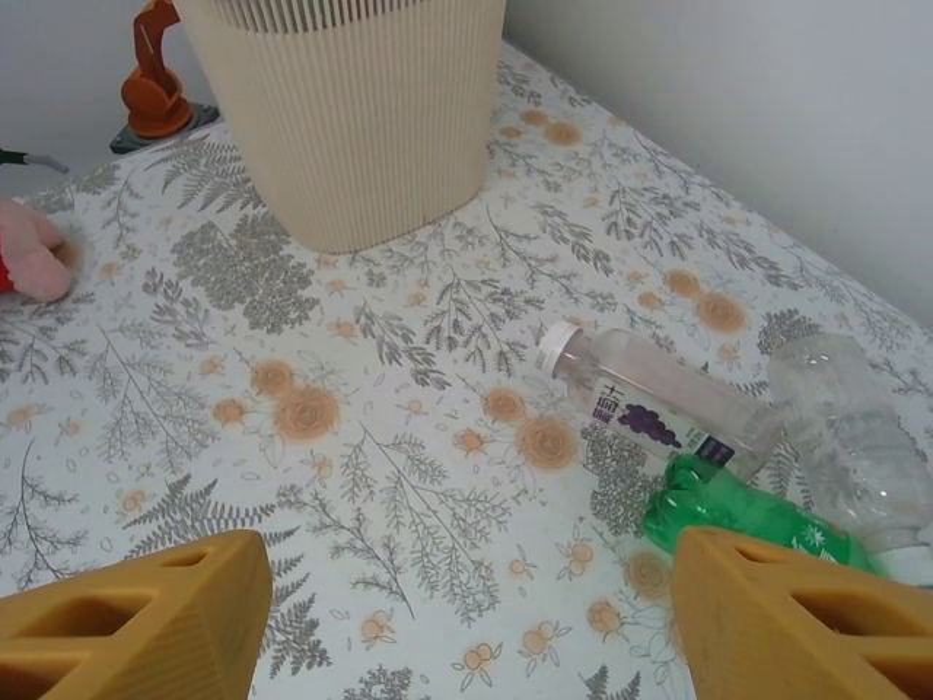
Ignoring sideways offset, the green bottle is ahead of the fingertips along the gripper's pointing direction by 19.0 cm.
The lateral offset of the green bottle from the gripper fingertips is 13.4 cm right.
The TCP must translate sideways to align with the label at 627,409, by 10.4 cm right.
Projected onto the approach axis, the distance from the fingertips to the label at 627,409 comes to 25.3 cm.
